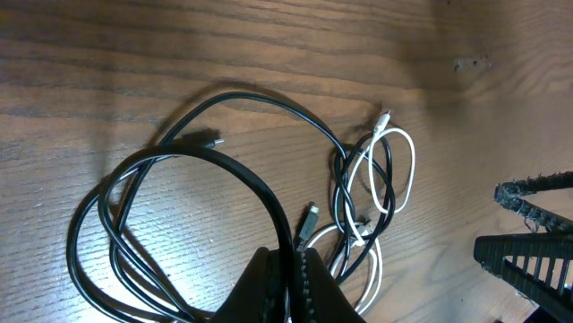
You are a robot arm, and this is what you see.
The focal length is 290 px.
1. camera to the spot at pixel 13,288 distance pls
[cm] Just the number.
14.9
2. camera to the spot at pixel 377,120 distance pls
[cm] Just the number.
26.9
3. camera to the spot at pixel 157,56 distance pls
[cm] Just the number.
16.6
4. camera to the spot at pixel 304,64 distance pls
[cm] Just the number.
21.8
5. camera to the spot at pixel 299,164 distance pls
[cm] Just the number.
23.1
